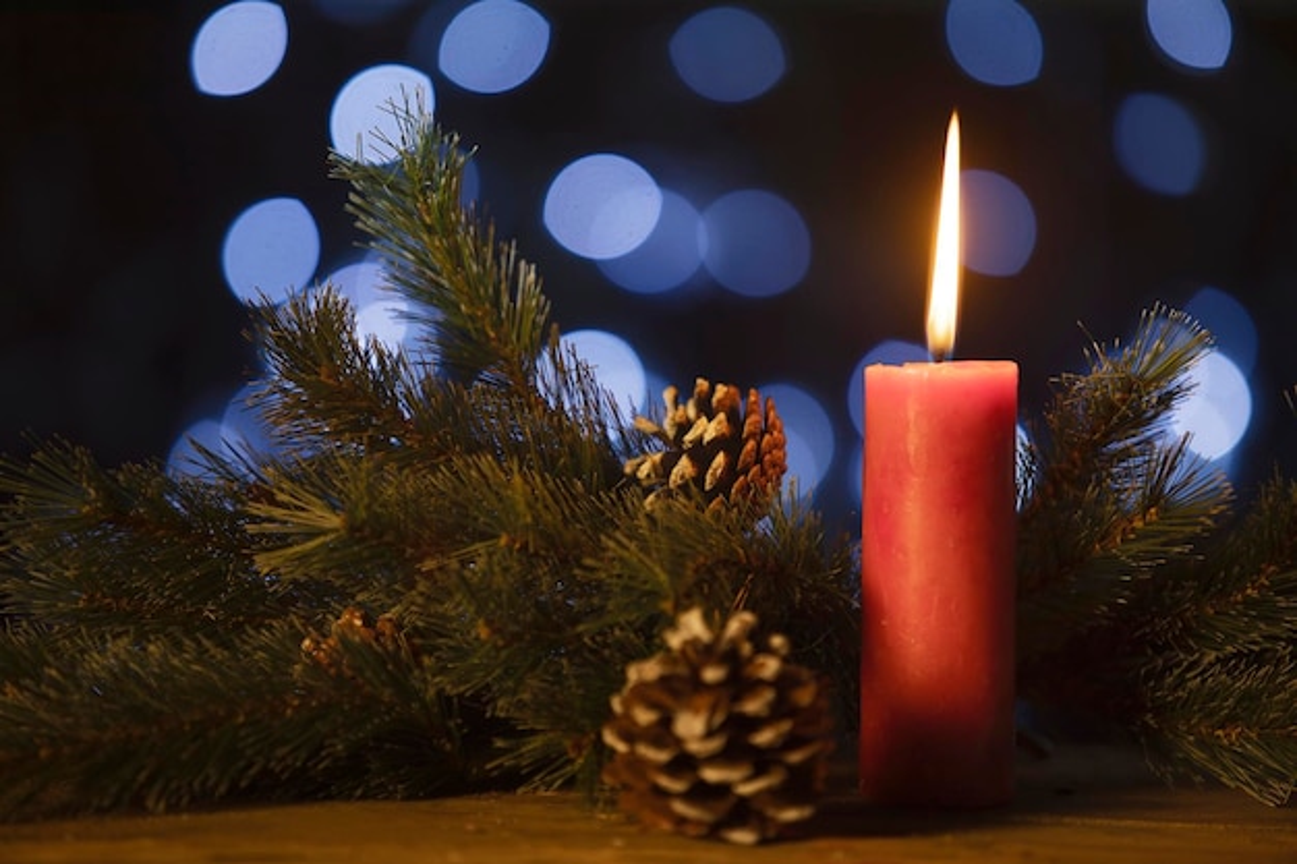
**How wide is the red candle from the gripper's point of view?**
about 1.6 inches

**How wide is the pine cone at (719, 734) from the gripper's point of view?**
about 2.4 inches

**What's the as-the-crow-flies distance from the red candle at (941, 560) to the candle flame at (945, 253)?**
about 3.8 inches

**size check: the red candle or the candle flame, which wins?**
the red candle

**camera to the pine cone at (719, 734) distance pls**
about 25.2 inches

